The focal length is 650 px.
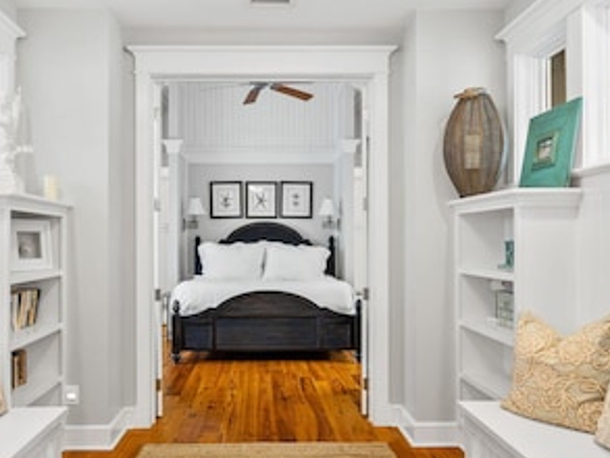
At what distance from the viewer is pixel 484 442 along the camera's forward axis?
8.79 feet

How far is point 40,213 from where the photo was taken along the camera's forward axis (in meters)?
3.09

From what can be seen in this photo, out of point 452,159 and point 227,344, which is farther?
point 227,344

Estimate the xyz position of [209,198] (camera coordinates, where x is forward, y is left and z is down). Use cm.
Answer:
(827, 124, -39)

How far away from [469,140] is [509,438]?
5.18ft

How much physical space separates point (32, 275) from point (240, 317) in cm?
305

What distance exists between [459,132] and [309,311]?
2.93 metres

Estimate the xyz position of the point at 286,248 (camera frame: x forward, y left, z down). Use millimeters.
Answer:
(7425, 228, 225)

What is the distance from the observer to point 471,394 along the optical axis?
3.42 m

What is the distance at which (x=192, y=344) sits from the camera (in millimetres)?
5903

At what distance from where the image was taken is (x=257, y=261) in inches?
293

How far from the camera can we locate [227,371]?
5592 millimetres

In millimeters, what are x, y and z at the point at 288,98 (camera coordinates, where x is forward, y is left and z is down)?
(8317, 229, -1662)

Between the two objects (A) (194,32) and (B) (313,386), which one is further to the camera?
(B) (313,386)

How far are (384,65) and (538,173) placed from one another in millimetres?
1283

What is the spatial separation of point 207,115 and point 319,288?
3.23 metres

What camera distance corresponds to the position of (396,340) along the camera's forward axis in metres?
3.95

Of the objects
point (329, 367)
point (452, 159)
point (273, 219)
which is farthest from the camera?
point (273, 219)

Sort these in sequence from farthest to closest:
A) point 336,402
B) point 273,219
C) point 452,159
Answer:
point 273,219 → point 336,402 → point 452,159

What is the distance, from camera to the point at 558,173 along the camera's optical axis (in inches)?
116

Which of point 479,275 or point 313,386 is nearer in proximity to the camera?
point 479,275

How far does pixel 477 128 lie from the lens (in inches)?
134

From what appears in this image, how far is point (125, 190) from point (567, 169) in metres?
2.40
